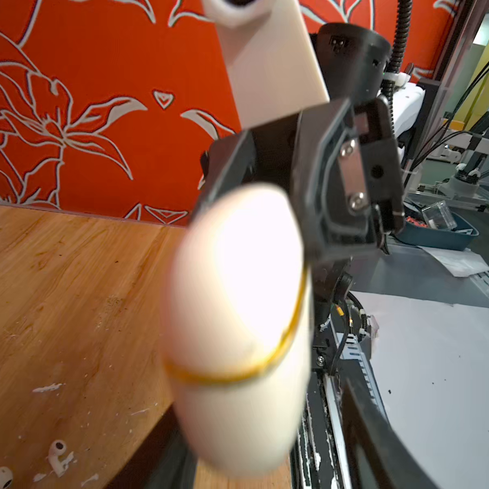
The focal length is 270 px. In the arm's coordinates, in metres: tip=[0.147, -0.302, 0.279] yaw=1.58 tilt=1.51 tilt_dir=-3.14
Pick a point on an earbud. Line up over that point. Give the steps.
Earbud: at (58, 445)
Where the gripper would land: below the picture
Gap right in the picture ≈ -0.184 m
Gap up in the picture ≈ 0.085 m
Picture right, in the arm's axes = (cos(yaw), sin(yaw)) = (cos(1.58), sin(1.58)) = (-0.009, 1.000)
Picture up, in the arm's axes = (-sin(yaw), cos(yaw)) = (-1.000, -0.009)
Move = gap right × picture right + gap up × picture up = -0.184 × (-0.009, 1.000) + 0.085 × (-1.000, -0.009) = (-0.083, -0.185) m
Goal = tip + move = (0.147, -0.302) + (-0.083, -0.185) = (0.064, -0.487) m
Length of the move = √((-0.083)² + (-0.185)²) = 0.203 m
Lined up before the move (within 0.02 m)? 0.203 ≥ 0.02, so no
